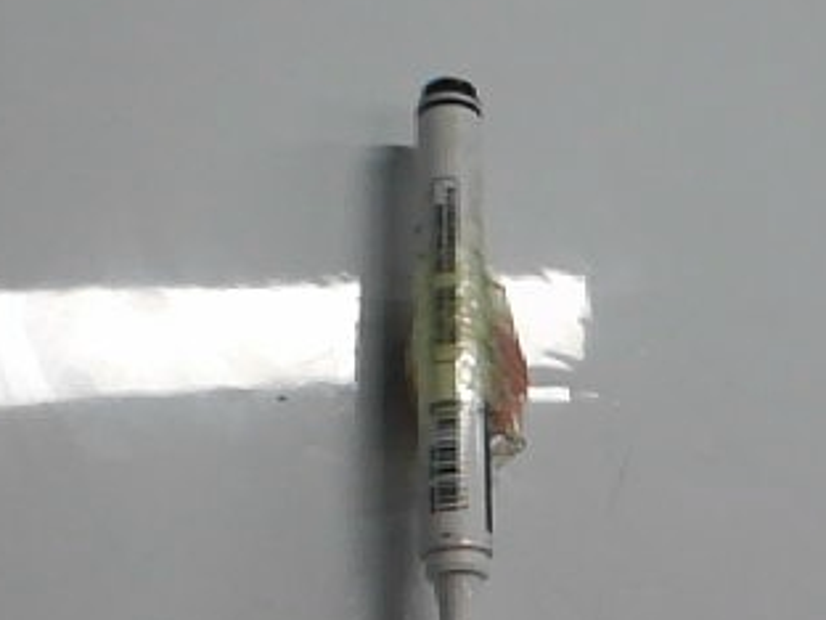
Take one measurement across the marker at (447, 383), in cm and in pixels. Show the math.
Physical size ~ 1.6 cm
Endpoints: (416, 383), (495, 385)
Size in pixels = sqrt((495 - 416)**2 + (385 - 383)**2) = 79 px
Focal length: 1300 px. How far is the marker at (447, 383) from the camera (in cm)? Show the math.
Distance from the camera = focal length * physical size / size in pixels = 1300 * 1.6 / 79 = 26.3 cm
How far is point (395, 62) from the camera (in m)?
0.303
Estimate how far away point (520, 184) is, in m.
0.308
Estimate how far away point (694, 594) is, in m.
0.294
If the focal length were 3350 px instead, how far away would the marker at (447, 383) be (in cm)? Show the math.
Distance from the camera = focal length * physical size / size in pixels = 3350 * 1.6 / 79 = 67.8 cm
